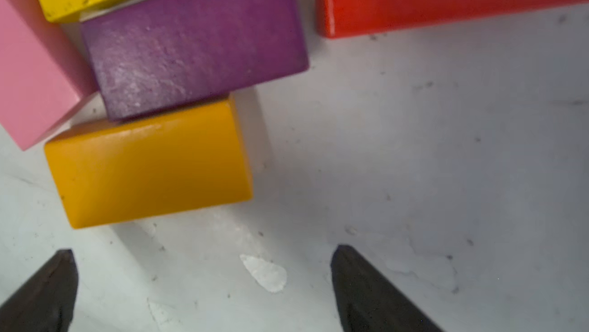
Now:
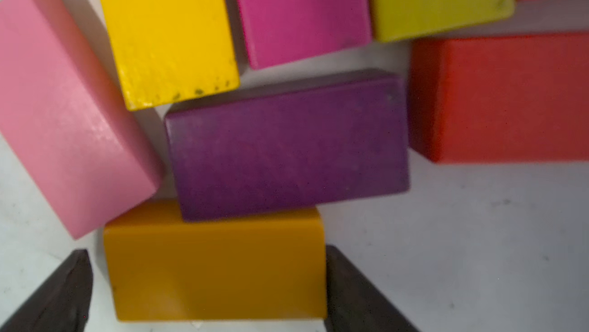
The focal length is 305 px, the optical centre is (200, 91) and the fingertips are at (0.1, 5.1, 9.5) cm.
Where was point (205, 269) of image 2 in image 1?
[138, 168]
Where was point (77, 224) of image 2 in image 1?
[21, 136]
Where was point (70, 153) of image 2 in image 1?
[8, 72]
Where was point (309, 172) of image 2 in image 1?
[213, 60]
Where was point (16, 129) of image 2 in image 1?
out of view
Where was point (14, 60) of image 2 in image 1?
out of view
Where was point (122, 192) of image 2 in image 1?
[56, 103]
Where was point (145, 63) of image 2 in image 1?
out of view
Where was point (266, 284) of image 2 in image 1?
[194, 174]
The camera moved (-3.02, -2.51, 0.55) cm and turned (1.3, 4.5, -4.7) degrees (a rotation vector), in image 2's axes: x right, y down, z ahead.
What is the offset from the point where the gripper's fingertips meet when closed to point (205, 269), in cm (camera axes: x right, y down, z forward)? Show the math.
In image 1: (138, 168)
Lens distortion: small
Corrected for the turn = (138, 168) rotated by (-1.3, -4.5, 4.7) degrees = (106, 171)
Disparity in x = 106 - 205 = -99 px
Pixels from centre = 106 - 200 = -94 px
Depth = (focal length × move right - pixels from centre × move ahead) / disparity = (305 × (-3.02) - (-94) × 0.55) / (-99) = (-921.1 - (-51.7)) / (-99) = -869.4 / (-99) = 8.8 cm
Right of the camera ≈ 0.1 cm
Down from the camera ≈ 4.8 cm
From the fingertips = (right, down, depth) - fingertips = (0.1, 4.8, 8.8) - (0.1, 5.1, 9.5) = (0.0, -0.3, -0.7) cm
Would the fingertips close on that exact spot? yes
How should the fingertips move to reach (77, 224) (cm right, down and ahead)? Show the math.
In image 1: (21, 136)
Lens distortion: small
Corrected for the turn = (21, 136) rotated by (-1.3, -4.5, 4.7) degrees = (-17, 129)
Disparity in y = 129 - 224 = -95 px
Pixels from centre = 129 - 91 = 38 px
Depth = (focal length × move down - pixels from centre × move ahead) / disparity = (305 × (-2.51) - 38 × 0.55) / (-95) = (-765.55 - 20.9) / (-95) = -786.45 / (-95) = 8.3 cm
Right of the camera ≈ -3.4 cm
Down from the camera ≈ 3.4 cm
From the fingertips = (right, down, depth) - fingertips = (-3.4, 3.4, 8.3) - (0.1, 5.1, 9.5) = (-3.5, -1.7, -1.2) cm
Would the fingertips close on that exact spot? no
